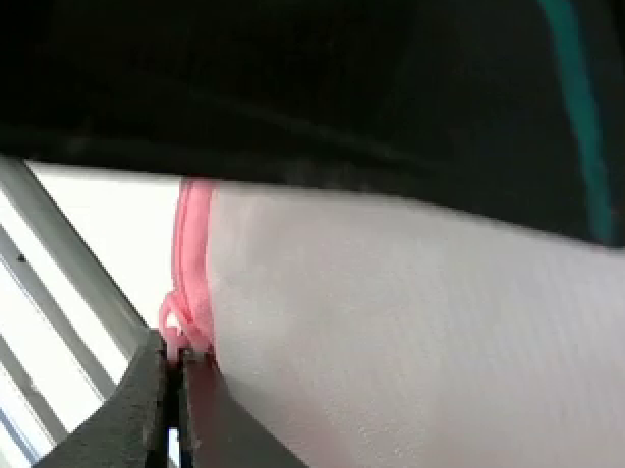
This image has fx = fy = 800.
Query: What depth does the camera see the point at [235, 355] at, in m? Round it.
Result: 0.25
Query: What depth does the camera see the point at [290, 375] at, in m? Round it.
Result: 0.24
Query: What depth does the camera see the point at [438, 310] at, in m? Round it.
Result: 0.23
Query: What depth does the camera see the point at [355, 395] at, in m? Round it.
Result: 0.24
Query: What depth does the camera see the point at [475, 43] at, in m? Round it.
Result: 0.08
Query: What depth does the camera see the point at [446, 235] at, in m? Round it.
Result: 0.22
